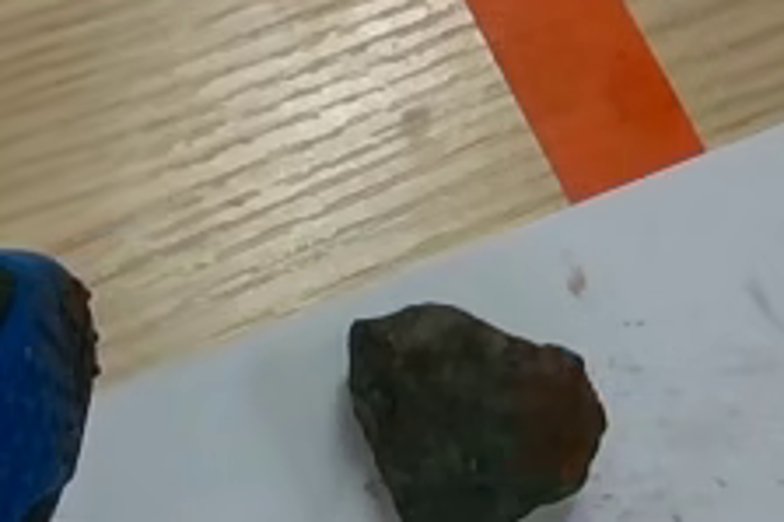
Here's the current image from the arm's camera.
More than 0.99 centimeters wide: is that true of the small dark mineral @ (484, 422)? Yes.
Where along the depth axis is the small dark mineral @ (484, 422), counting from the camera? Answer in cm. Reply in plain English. The depth is 14.2 centimeters.
